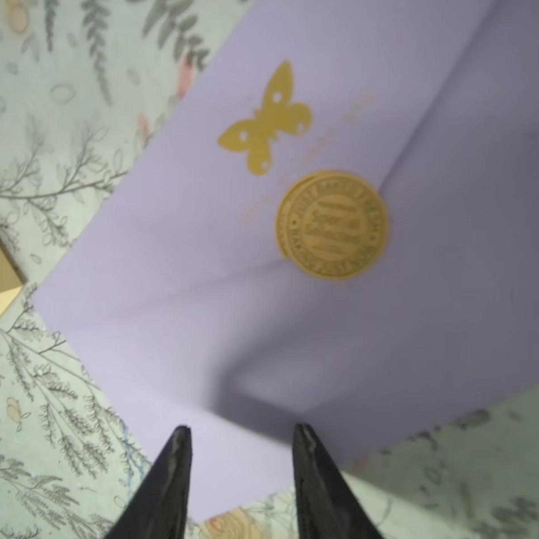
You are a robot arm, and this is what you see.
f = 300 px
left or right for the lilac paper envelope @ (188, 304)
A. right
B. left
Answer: B
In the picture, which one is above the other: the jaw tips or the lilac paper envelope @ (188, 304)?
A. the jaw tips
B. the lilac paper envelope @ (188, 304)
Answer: B
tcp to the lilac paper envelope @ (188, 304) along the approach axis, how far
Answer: 0.023 meters
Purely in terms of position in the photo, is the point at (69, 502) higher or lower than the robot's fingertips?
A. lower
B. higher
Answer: A
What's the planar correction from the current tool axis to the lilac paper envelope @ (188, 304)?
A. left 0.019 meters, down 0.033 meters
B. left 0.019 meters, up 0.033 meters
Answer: B
